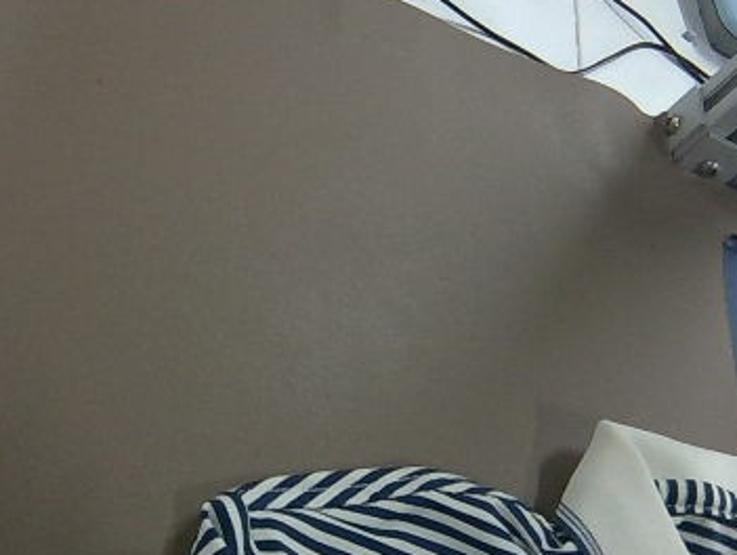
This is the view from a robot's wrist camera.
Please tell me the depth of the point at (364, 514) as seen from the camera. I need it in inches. 11.0
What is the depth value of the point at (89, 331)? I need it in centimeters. 27.6
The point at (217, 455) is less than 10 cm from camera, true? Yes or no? no
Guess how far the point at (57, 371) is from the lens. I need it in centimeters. 26.5
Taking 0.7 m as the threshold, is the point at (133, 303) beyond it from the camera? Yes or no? no
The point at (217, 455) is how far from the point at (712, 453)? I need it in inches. 7.3
